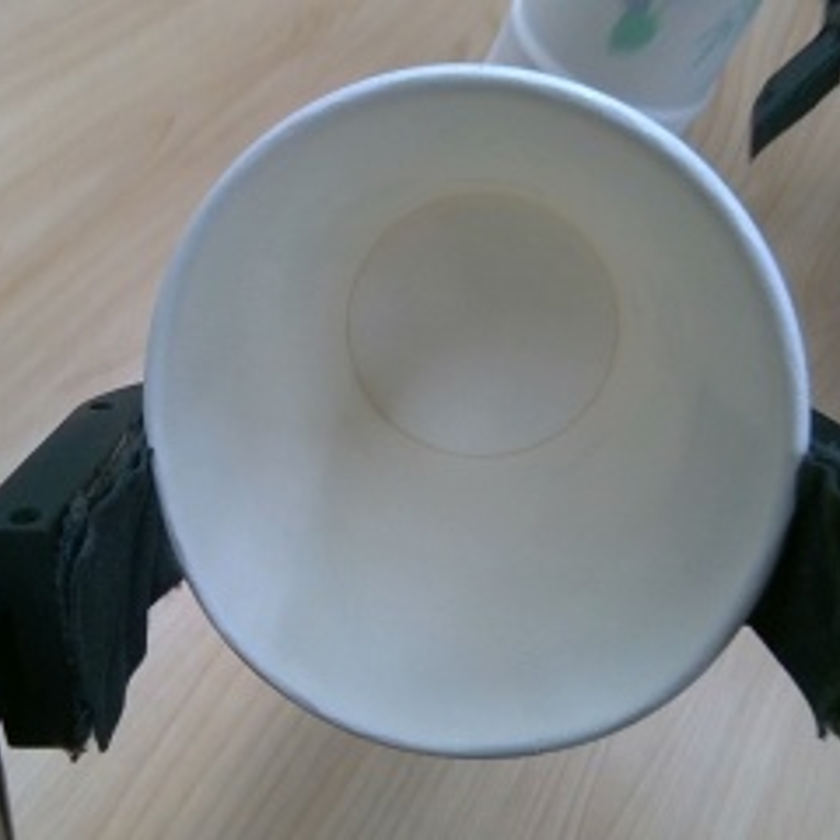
The physical width of the cup at pixel (x=477, y=404) comes out to 73 millimetres.
